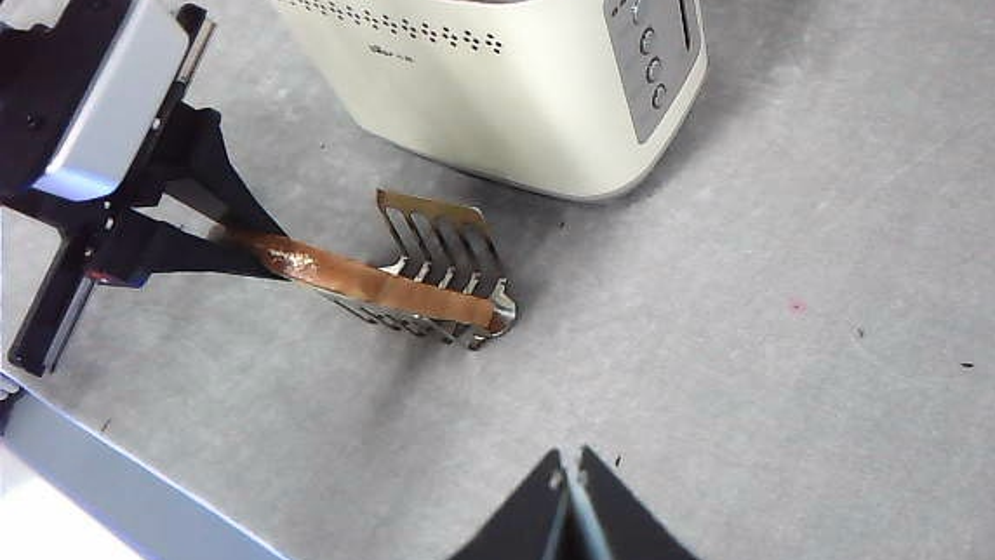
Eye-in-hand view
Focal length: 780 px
How far does the TCP still need to travel forward to reach the level of the bread located at [374, 291]? Reply in plain English. -> Measured along the approach axis, the fingertips are short of the bread located at [374, 291] by 24.8 centimetres.
How far should I advance the hand so its fingertips are level with the toaster located at [507, 60]? Reply in plain English. -> Along the gripper's pointing direction, the toaster located at [507, 60] lies ahead of the fingertips by 30.6 centimetres.
What's the planar correction from the current tool axis to the toaster located at [507, 60]? Reply in plain English. -> Aiming the tool tip at the toaster located at [507, 60] without moving forward requires 3.2 centimetres left and 5.0 centimetres up.
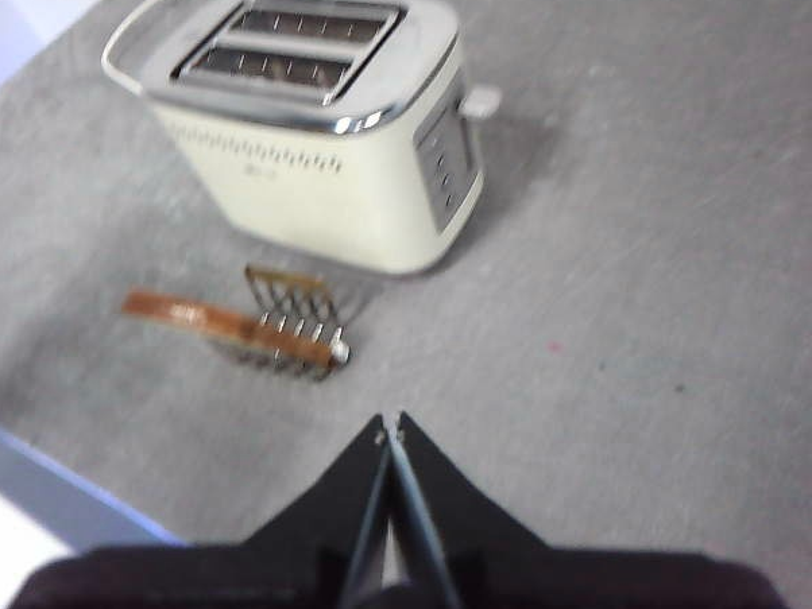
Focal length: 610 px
How far does the TCP still need to travel forward to reach the level of the bread located at [180, 313]? Reply in plain English. -> Measured along the approach axis, the fingertips are short of the bread located at [180, 313] by 26.1 centimetres.
How far should I advance the hand so its fingertips are level with the toaster located at [328, 167]? Reply in plain English. -> Along the gripper's pointing direction, the toaster located at [328, 167] lies ahead of the fingertips by 33.2 centimetres.
What's the planar correction from the current tool axis to the toaster located at [328, 167]? Reply in plain English. -> Aiming the tool tip at the toaster located at [328, 167] without moving forward requires 4.4 centimetres left and 1.2 centimetres up.
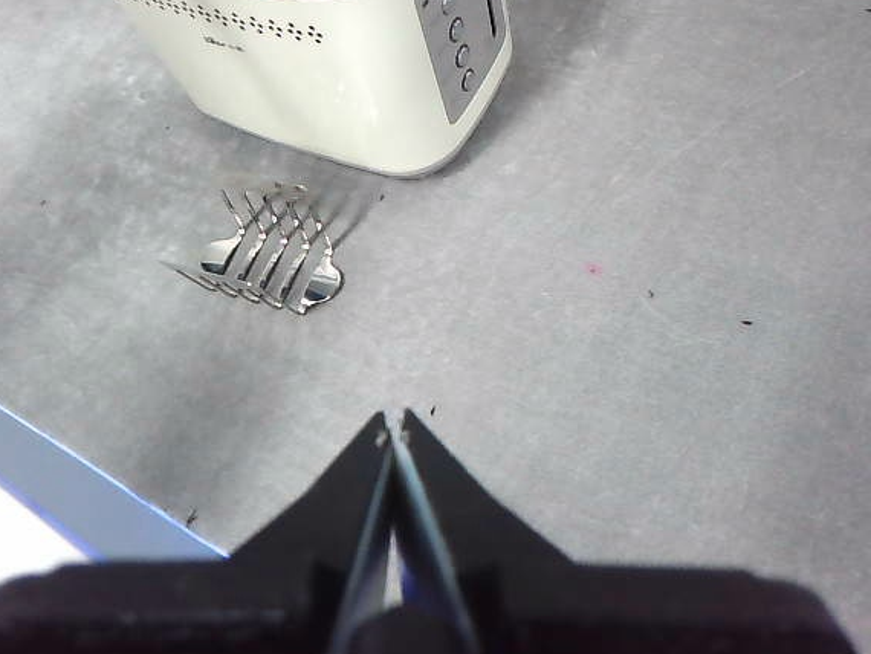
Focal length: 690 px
How far does the TCP still need to travel forward to reach the level of the rack located at [266, 251]? Reply in plain English. -> Measured along the approach axis, the fingertips are short of the rack located at [266, 251] by 37.2 centimetres.
